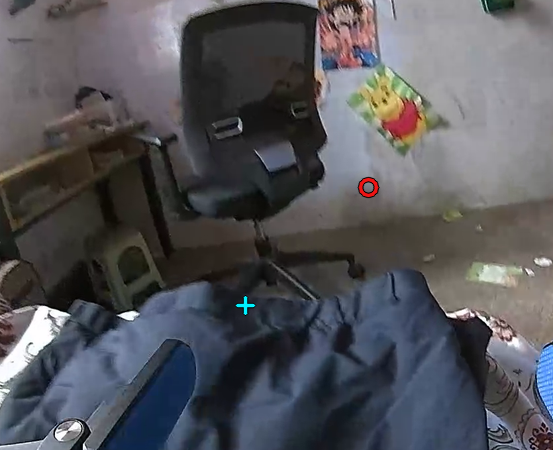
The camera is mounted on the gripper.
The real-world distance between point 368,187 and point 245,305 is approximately 164 cm.
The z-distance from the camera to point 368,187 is 196 cm.
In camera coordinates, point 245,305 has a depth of 41 cm.
